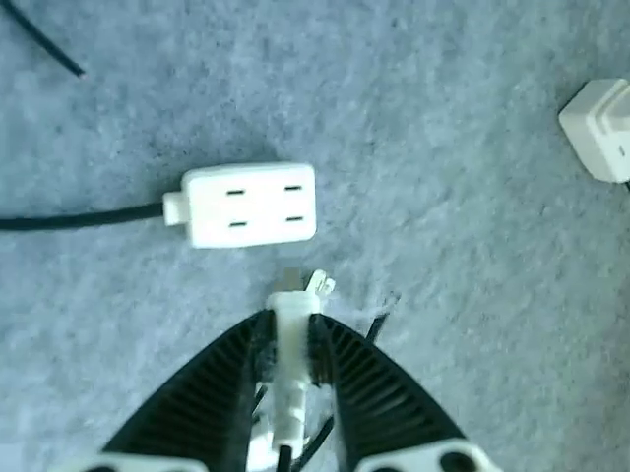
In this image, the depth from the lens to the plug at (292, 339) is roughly five inches.
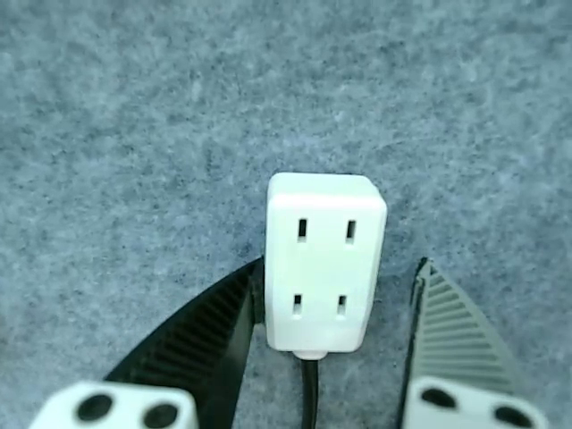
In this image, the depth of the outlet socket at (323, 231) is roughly four inches.
